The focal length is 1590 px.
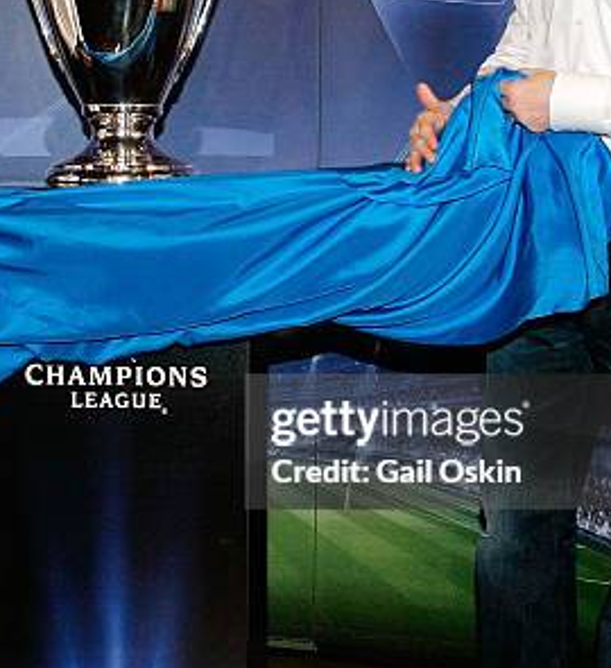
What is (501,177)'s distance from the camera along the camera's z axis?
7.19ft

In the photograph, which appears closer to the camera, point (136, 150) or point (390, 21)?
point (136, 150)

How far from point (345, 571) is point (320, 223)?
1268 millimetres

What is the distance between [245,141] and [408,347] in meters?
0.52

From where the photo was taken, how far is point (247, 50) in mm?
3139

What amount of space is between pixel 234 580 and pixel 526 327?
575 mm

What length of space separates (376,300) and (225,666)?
0.60 metres

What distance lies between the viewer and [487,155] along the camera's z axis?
219cm

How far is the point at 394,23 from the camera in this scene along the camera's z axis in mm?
3081

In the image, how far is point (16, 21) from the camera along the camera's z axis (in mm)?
3149

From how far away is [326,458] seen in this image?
10.7 ft

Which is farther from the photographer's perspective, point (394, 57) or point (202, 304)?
point (394, 57)

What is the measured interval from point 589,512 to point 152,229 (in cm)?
139

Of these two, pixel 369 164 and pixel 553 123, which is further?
pixel 369 164

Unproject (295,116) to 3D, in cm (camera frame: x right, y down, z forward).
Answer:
(-2, -43, 314)

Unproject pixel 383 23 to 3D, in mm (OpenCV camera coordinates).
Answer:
(153, -601, 3083)

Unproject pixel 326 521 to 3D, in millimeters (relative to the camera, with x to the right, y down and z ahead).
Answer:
(42, 377, 3272)

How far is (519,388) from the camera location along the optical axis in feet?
8.05

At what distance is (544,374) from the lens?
2431mm

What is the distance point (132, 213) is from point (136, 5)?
16.9 inches

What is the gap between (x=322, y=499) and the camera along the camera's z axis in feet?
10.7
